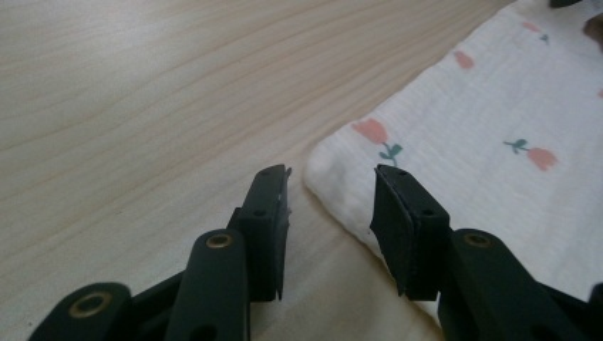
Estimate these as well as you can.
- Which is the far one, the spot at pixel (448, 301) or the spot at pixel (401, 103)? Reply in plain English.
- The spot at pixel (401, 103) is further.
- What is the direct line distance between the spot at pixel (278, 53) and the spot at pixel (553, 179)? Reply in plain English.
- Around 6.3 inches.
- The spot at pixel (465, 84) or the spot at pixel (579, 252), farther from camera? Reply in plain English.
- The spot at pixel (465, 84), by depth.
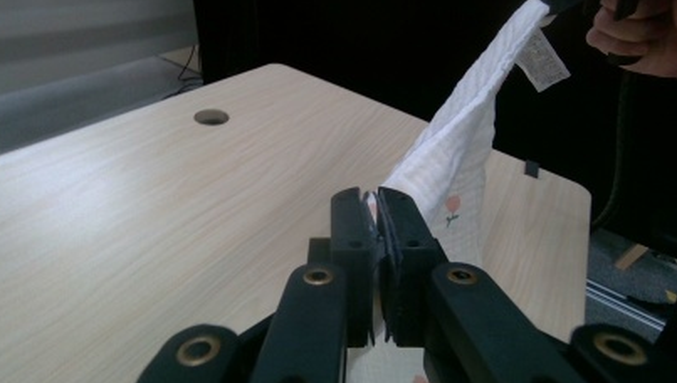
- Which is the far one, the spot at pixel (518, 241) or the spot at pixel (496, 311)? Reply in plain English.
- The spot at pixel (518, 241) is further.
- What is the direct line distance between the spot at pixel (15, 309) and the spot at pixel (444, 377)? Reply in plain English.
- Around 13.4 inches.
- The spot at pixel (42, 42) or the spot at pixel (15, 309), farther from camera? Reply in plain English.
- The spot at pixel (42, 42), by depth.
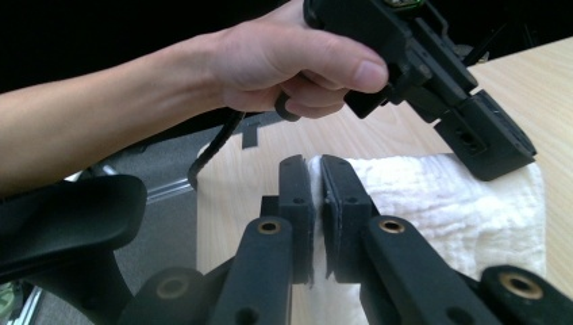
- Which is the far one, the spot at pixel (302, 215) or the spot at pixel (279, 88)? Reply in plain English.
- The spot at pixel (279, 88) is further.
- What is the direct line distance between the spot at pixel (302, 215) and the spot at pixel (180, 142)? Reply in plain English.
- Around 62.8 inches.
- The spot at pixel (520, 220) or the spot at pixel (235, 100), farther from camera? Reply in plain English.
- The spot at pixel (235, 100), by depth.
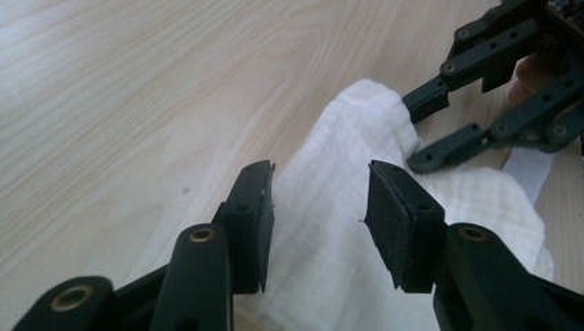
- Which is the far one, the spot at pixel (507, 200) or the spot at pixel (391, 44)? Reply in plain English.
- The spot at pixel (391, 44) is further.
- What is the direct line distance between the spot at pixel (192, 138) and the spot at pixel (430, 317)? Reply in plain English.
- Around 5.8 inches.
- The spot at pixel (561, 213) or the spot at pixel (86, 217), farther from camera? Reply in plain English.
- The spot at pixel (561, 213), by depth.
